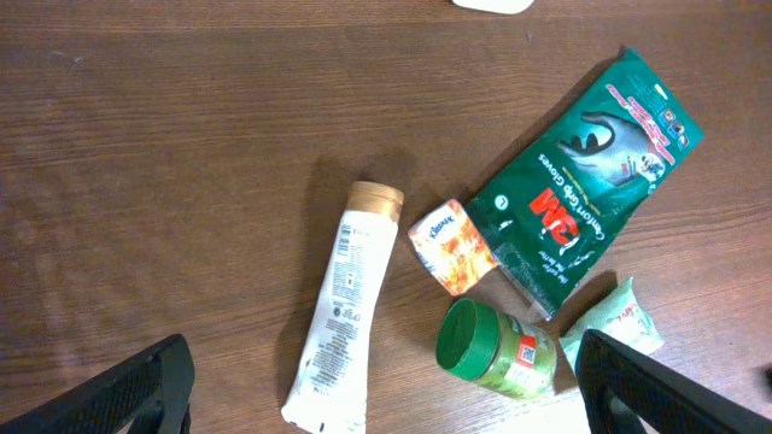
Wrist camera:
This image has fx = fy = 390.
Give the sideways direction in the photo in which the orange packet must be moved to align with the gripper.
1) left
2) right
1
After a forward step of 55 centimeters, would the gripper's fingertips sit beyond the tan cap at column 374, row 198?
1) Yes
2) No
1
Is the hand placed to the right of the green ribbed cap at column 467, row 341?
1) No
2) Yes
1
Picture-wise, does getting the green ribbed cap at column 467, row 341 to the tan cap at column 374, row 198 require moving it down or up?
1) down
2) up
2
Which direction in the image, down or up, should the green ribbed cap at column 467, row 341 be moved toward the orange packet?
1) up
2) down
1
Would the fingertips overshoot the level of the orange packet were the gripper moved 10 centimeters forward along its axis?
1) Yes
2) No
2
